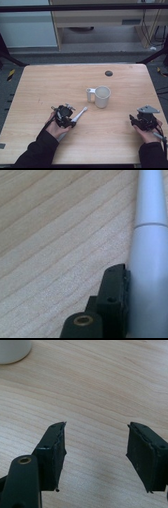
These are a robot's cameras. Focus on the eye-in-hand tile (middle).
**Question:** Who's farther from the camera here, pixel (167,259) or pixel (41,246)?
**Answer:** It's pixel (41,246).

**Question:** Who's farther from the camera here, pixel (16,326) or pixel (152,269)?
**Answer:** It's pixel (16,326).

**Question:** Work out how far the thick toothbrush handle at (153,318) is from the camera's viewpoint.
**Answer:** Close to 8.0 centimetres.

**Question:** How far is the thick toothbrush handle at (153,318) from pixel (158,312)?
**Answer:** Roughly 0.3 centimetres.

